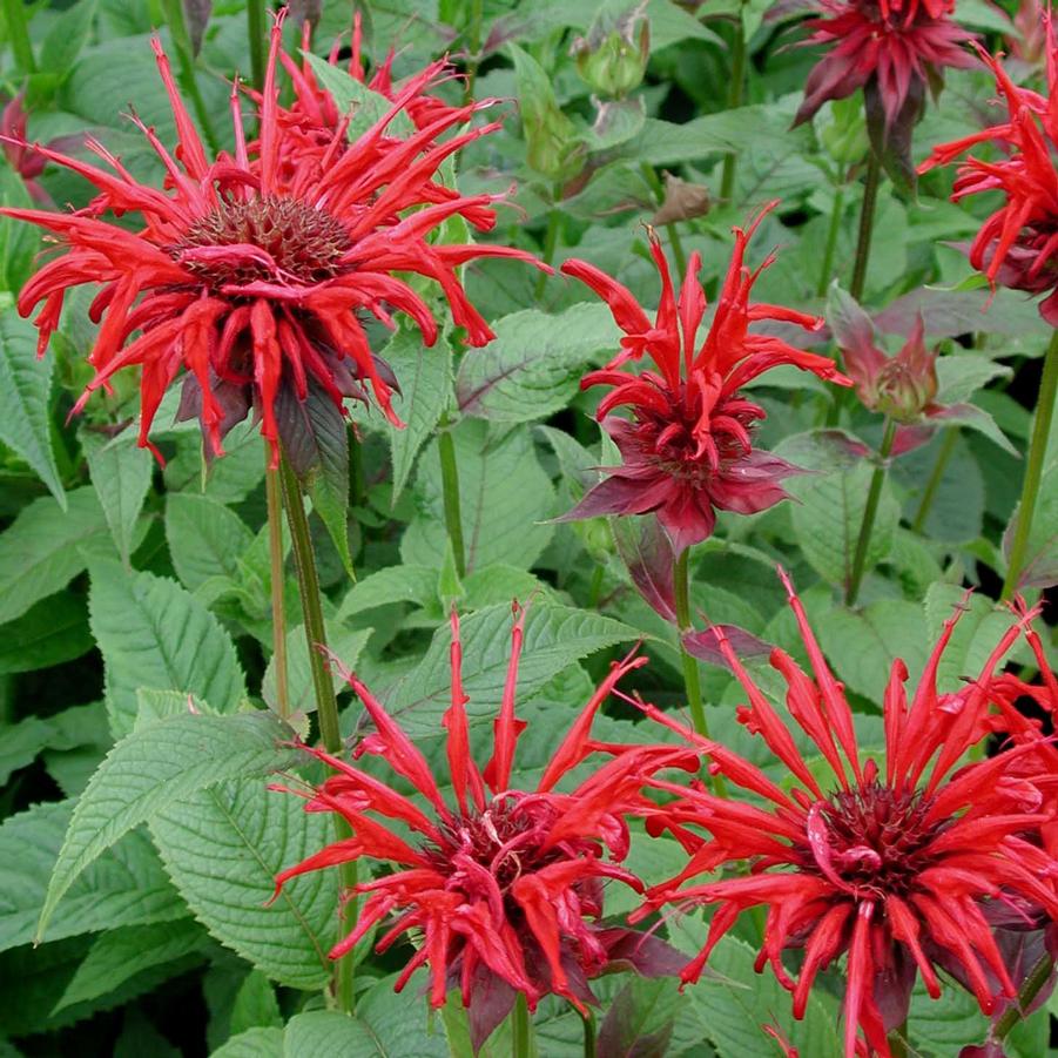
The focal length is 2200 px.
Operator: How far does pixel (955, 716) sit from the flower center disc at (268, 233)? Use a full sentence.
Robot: The estimated distance from pixel (955, 716) to the flower center disc at (268, 233) is 11.4 centimetres.
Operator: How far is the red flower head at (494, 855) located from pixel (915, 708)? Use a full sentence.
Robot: The estimated distance from pixel (915, 708) to the red flower head at (494, 855) is 6.1 centimetres.
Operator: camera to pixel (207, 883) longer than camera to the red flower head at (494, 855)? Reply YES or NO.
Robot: YES
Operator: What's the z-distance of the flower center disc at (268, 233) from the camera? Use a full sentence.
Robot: The flower center disc at (268, 233) lies at roughly 30.2 centimetres from the camera.
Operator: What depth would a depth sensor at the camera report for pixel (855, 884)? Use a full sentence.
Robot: From the lens, pixel (855, 884) is about 27.9 centimetres away.
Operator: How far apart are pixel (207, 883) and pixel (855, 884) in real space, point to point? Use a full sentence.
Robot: Between pixel (207, 883) and pixel (855, 884), the distance is 11.6 centimetres.
